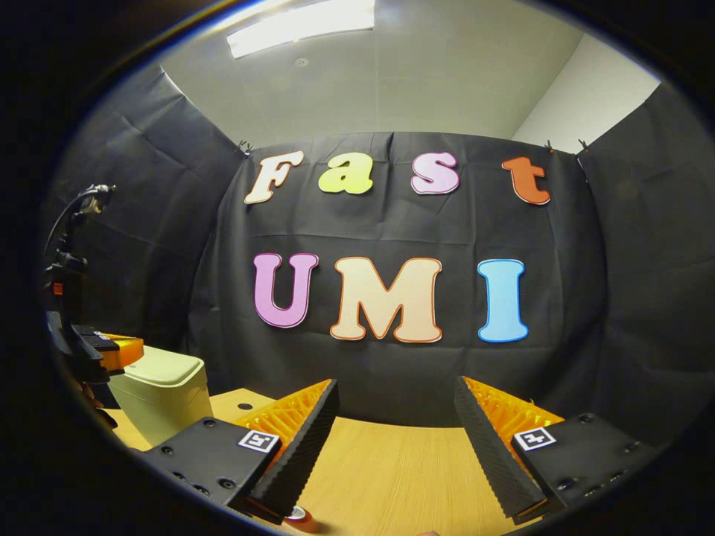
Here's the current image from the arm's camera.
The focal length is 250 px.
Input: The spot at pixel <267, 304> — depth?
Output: ~84.8 cm
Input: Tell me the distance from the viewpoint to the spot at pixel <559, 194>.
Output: ~73.2 cm
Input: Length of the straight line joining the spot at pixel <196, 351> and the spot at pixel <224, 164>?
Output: ~103.9 cm
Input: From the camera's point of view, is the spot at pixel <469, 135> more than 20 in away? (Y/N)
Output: Y
